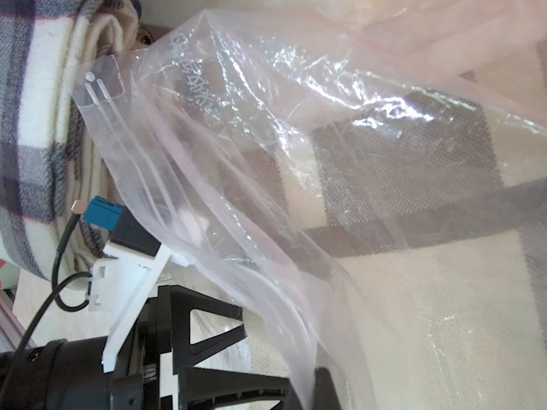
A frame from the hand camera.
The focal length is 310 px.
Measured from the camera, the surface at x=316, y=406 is 8 cm away.
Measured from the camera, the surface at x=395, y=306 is 21 cm away.
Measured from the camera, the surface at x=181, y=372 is 16 cm away.
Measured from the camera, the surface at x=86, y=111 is 25 cm away.
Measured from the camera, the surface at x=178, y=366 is 17 cm away.
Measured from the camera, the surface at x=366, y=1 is 24 cm away.
